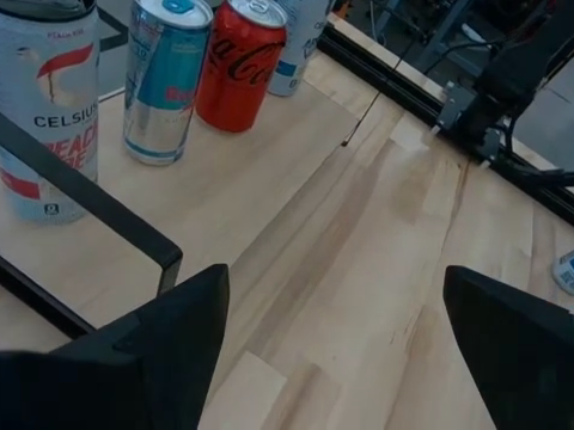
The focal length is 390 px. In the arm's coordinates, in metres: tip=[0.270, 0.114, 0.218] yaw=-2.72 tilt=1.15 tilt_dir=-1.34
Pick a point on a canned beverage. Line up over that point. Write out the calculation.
Canned beverage: at (170, 22)
Going straight down, the gripper lands: below the image
Offset right in the image: about -0.093 m
Offset up in the image: about 0.200 m
Image right, in the arm's axes = (cos(yaw), sin(yaw)) = (cos(-2.72), sin(-2.72)) = (-0.912, -0.409)
Image up, in the arm's axes = (-sin(yaw), cos(yaw)) = (0.409, -0.912)
Move = offset right * image right + offset up * image up = -0.093 * (-0.912, -0.409) + 0.200 * (0.409, -0.912) = (0.167, -0.144) m
New position = tip + move = (0.270, 0.114) + (0.167, -0.144) = (0.437, -0.030) m
Distance to move = sqrt(0.167^2 + (-0.144)^2) = 0.221 m
Already lined up (within 0.02 m)? 0.221 >= 0.02, so no
